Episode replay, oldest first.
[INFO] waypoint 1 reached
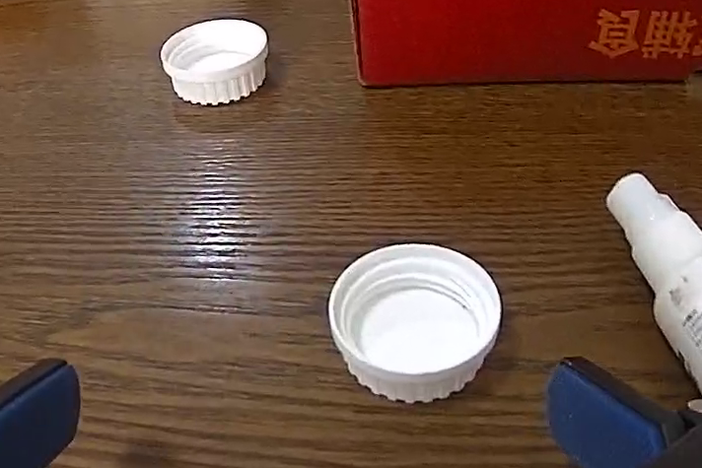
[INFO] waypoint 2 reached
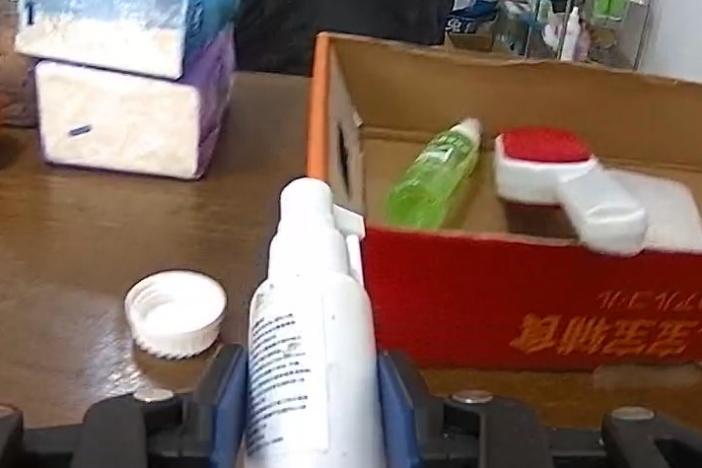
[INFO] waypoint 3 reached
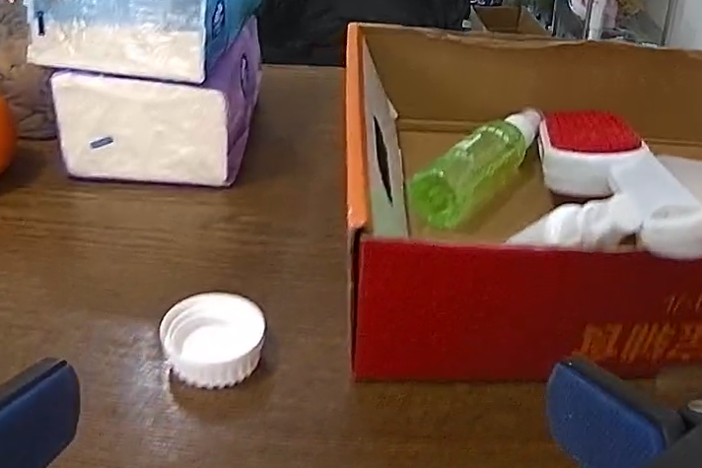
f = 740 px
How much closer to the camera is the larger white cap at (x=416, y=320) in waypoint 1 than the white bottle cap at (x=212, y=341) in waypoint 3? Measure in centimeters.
10.6 cm

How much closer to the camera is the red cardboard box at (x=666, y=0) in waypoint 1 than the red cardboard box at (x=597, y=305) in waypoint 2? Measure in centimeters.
4.5 cm

